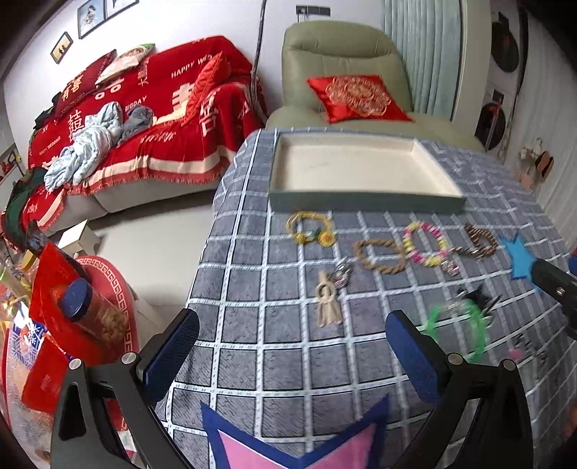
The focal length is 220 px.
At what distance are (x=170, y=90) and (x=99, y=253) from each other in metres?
1.144

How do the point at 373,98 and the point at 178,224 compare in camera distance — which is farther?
the point at 178,224

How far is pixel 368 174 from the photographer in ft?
1.112

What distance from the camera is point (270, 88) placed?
1.307 meters

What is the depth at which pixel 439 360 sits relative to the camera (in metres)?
0.061

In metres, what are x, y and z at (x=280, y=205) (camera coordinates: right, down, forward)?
(-0.014, -0.052, 0.278)

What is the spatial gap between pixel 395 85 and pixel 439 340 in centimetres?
140.6

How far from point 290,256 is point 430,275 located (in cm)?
16.0

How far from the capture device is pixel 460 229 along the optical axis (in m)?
0.254

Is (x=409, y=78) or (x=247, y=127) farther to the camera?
(x=409, y=78)

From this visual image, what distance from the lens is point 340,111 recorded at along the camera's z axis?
0.811 metres

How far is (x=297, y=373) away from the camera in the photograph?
163 mm

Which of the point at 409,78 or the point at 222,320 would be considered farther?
the point at 409,78

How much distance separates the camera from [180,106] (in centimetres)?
109.0

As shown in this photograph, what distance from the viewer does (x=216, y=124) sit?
76.4cm

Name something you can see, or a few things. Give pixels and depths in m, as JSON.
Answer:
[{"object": "red sofa throw", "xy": [152, 105], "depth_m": 1.046}]

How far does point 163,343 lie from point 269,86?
1.706 m

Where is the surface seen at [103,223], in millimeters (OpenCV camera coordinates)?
(-1349, -165, 1170)
